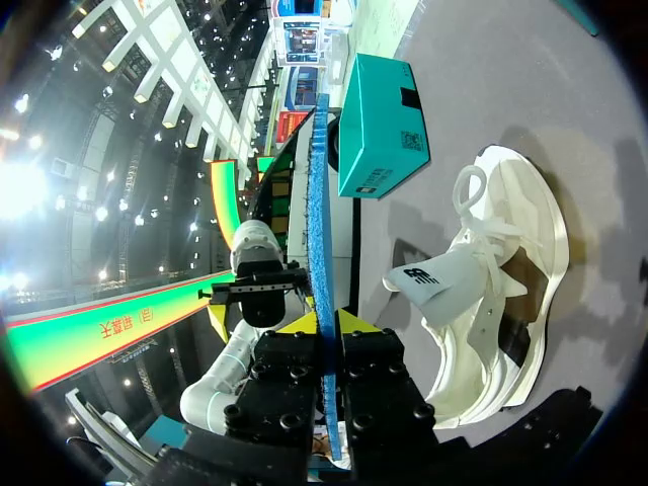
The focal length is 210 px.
Does the camera see the spot at x=204, y=142 from a shorter distance than the spot at x=366, y=300?
Nope.
Work out how far the spot at x=256, y=69 is from the camera's viewpoint. No need to be exact. Tell me briefly.
Maybe 6.0 metres.
Is the spot at x=263, y=323 nearer to the point the photo was taken from than the spot at x=163, y=233?
Yep.
How far is the spot at x=410, y=105 from the spot at x=366, y=300? No need to be exact. Tell me briefly.
That's roughly 0.7 metres.
Which sits closer to the camera, the spot at x=278, y=180 or the spot at x=410, y=105, in this frame? Tell me briefly.
It looks like the spot at x=410, y=105 is nearer.
